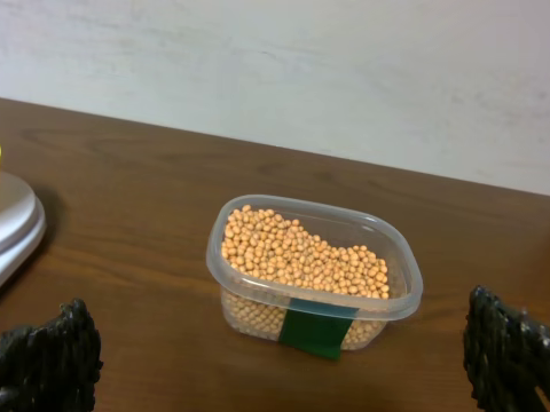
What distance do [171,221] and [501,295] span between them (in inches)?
14.08

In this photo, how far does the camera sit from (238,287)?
0.789ft

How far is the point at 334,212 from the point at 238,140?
0.316 metres

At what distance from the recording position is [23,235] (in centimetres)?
30.0

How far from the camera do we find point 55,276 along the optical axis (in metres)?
0.305

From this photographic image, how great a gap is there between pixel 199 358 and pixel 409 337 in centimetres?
17.8

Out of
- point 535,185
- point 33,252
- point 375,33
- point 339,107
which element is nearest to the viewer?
point 33,252

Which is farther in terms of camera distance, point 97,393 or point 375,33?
point 375,33

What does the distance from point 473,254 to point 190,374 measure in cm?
36.0

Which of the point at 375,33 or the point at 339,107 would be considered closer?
the point at 375,33

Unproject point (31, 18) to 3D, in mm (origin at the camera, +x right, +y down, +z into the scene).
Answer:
(-347, -267, 520)

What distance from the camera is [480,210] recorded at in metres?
0.556

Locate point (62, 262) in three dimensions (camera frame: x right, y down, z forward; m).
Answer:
(-0.184, 0.049, 0.319)

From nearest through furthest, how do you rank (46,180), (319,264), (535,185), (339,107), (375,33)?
(319,264) → (46,180) → (375,33) → (339,107) → (535,185)

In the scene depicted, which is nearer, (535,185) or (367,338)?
(367,338)

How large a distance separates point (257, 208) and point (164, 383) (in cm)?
14.9

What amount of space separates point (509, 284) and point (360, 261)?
0.216 m

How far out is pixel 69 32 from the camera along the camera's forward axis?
529mm

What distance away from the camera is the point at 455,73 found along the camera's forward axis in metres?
0.553

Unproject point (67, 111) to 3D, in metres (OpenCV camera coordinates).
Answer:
(-0.331, -0.151, 0.585)

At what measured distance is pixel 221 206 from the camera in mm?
438

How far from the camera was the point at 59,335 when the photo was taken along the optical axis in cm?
7.9

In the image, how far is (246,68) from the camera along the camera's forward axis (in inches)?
21.78
